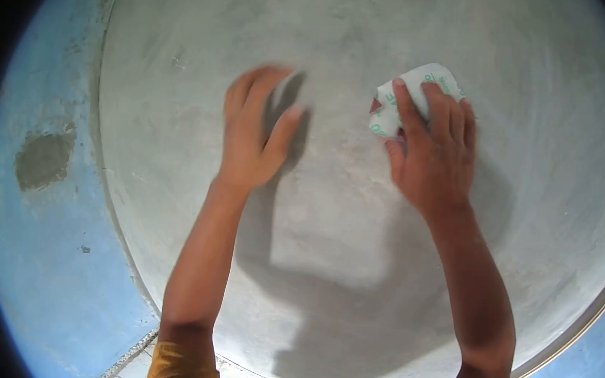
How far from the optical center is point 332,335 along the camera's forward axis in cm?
49.1

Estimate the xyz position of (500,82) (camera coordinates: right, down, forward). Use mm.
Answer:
(250, -143, 172)

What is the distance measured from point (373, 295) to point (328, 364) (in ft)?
1.584

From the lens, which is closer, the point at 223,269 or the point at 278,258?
the point at 223,269

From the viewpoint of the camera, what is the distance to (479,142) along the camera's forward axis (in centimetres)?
21.5

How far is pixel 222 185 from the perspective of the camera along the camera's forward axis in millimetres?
254

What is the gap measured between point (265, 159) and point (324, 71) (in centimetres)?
13.5

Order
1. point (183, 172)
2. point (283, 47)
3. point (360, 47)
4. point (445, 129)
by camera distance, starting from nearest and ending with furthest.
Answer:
point (445, 129) < point (360, 47) < point (283, 47) < point (183, 172)

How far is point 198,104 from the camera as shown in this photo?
340 millimetres

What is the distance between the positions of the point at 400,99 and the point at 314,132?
0.406ft

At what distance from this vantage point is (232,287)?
1.780 feet

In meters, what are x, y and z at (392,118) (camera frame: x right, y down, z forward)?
(0.107, -0.086, 0.242)

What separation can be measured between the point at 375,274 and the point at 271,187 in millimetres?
238

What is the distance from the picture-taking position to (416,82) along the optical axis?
0.713 feet

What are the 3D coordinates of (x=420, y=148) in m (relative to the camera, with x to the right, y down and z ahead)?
(0.123, -0.044, 0.208)

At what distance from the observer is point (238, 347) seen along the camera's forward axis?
2.706ft

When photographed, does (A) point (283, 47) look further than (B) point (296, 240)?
No

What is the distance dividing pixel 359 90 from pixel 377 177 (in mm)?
120

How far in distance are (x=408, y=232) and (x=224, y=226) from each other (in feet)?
0.862

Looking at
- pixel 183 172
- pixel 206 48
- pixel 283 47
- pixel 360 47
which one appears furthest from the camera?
pixel 183 172

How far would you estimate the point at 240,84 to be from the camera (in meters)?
0.231

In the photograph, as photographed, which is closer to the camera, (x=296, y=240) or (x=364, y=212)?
(x=364, y=212)

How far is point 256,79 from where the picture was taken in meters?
0.224
